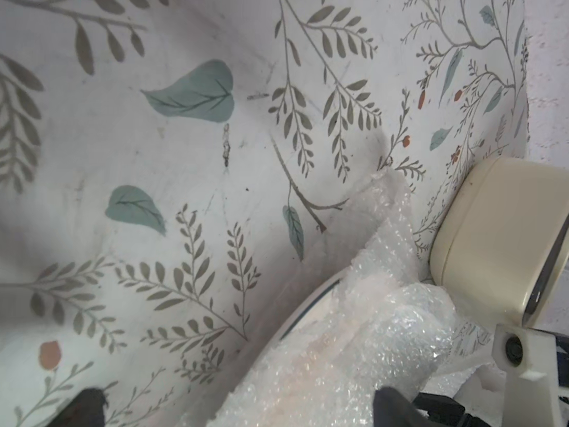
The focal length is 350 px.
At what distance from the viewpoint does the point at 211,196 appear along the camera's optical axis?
121 mm

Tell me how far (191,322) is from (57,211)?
2.63 inches

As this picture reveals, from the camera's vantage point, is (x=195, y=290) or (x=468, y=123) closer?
(x=195, y=290)

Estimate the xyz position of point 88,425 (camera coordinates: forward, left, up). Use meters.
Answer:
(0.086, 0.051, -0.051)

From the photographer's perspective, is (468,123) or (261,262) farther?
(468,123)

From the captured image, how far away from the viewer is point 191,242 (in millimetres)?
121

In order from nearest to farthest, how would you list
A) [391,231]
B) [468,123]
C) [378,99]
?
[378,99] < [391,231] < [468,123]

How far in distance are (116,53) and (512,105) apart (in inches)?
13.64

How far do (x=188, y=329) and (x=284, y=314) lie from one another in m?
0.05

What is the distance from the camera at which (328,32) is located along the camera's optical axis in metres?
0.13

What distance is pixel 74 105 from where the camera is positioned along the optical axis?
0.08m

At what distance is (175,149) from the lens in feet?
0.34

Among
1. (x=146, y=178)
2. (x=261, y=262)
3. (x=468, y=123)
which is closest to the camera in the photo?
(x=146, y=178)

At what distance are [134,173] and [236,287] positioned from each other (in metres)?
0.07

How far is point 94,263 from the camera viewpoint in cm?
9.8

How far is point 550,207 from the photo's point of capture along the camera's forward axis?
0.27m

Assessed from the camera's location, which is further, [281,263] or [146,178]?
[281,263]

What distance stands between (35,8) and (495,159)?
0.32m

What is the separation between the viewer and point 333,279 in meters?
0.18

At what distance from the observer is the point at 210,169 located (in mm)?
117

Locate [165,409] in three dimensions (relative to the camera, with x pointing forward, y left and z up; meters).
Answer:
(0.139, 0.049, -0.075)

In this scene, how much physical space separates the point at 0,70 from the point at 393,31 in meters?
0.15

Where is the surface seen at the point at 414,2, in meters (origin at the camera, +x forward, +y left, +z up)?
(0.166, -0.059, 0.091)
